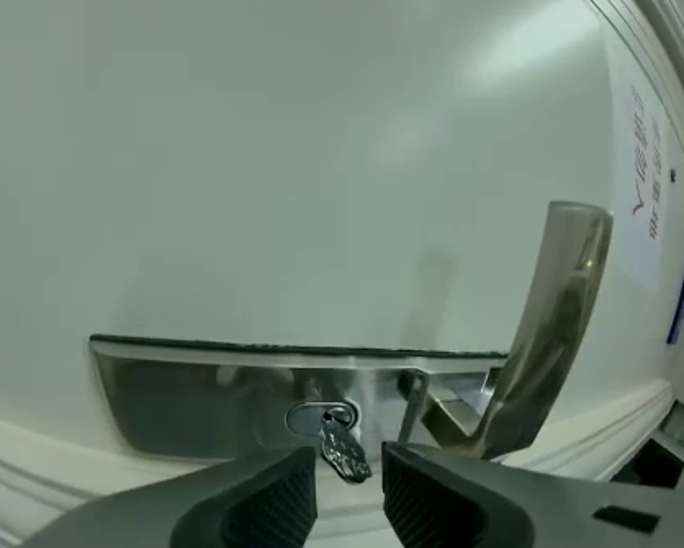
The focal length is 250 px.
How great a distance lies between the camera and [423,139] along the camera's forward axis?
11.8 cm

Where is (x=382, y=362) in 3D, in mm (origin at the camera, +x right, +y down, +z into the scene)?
(21, 46, 122)

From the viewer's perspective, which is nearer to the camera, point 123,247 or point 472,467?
point 472,467

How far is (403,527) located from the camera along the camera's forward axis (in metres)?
0.063

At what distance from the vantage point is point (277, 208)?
4.22 inches

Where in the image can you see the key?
[346,450]

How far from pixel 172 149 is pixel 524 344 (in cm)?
17.0

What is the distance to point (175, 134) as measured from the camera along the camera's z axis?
0.094m

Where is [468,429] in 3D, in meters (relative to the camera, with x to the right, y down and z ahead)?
(0.068, 0.079, 0.104)

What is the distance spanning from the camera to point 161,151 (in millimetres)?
93

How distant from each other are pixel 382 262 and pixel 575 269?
0.083 meters

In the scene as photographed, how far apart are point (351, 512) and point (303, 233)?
15.8 cm

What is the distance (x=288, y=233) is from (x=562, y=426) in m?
0.320

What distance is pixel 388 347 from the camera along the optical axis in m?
0.126

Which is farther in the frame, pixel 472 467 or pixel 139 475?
pixel 139 475

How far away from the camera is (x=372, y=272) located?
0.393ft

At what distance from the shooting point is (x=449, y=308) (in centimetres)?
13.2

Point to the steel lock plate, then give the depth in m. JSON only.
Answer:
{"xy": [182, 395], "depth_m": 0.100}
